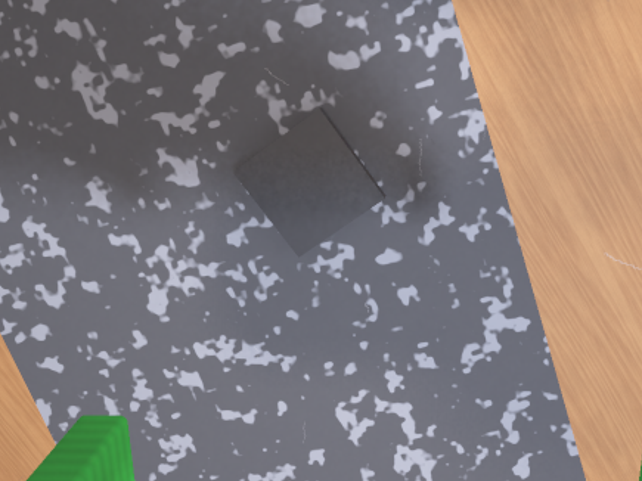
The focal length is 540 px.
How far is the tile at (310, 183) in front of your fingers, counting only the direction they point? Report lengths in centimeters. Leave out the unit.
14.0
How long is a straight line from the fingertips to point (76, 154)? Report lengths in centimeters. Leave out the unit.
21.1
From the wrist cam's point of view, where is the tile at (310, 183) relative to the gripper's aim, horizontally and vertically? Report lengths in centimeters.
left: 3.4 and up: 2.6
